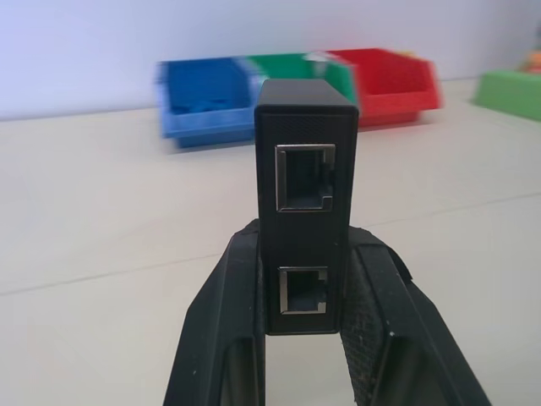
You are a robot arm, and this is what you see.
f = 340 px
Distance from the surface at [289, 109] to the small black box near [304, 227], in m? Answer in JSON.
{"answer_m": 0.025}
How far away does the small black box near [304, 227] sit from the point where this was shot, in m? Answer in JSON.
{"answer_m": 0.074}
What's the depth of the surface at [289, 109] in this frame, in m? Answer in JSON.
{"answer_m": 0.067}
Quick one: depth of the surface at [260, 216], in m? Answer in JSON.
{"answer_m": 0.073}
Which has the lower depth value, the surface at [187, 150] or the surface at [374, 254]? Answer in JSON.
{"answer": "surface at [374, 254]"}
I'd like to know the distance between the surface at [254, 294] and the surface at [187, 150]. (in m) Answer in JSON.
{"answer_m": 0.352}
